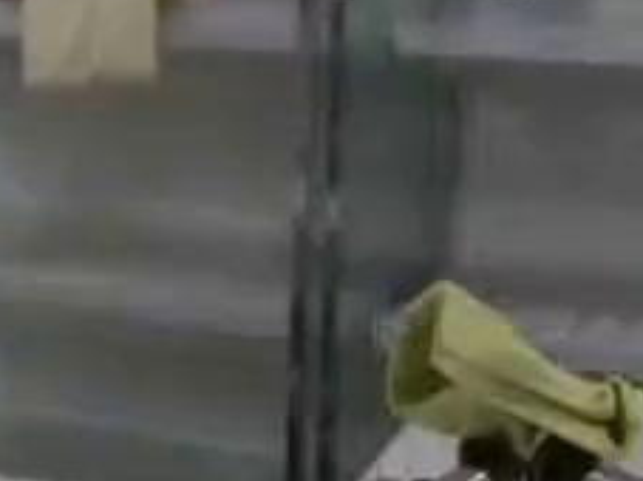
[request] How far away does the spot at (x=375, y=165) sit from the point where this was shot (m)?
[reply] Its depth is about 1.178 m.
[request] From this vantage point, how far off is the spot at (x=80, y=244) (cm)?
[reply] It's 154.7 cm away.
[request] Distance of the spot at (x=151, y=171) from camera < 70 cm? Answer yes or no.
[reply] No.
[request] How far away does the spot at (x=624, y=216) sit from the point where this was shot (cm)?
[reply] 137.8 cm from the camera.
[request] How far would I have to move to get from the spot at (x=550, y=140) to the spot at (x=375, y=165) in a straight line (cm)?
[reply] Roughly 36.9 cm.
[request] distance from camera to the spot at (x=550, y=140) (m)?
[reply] Approximately 1.406 m.
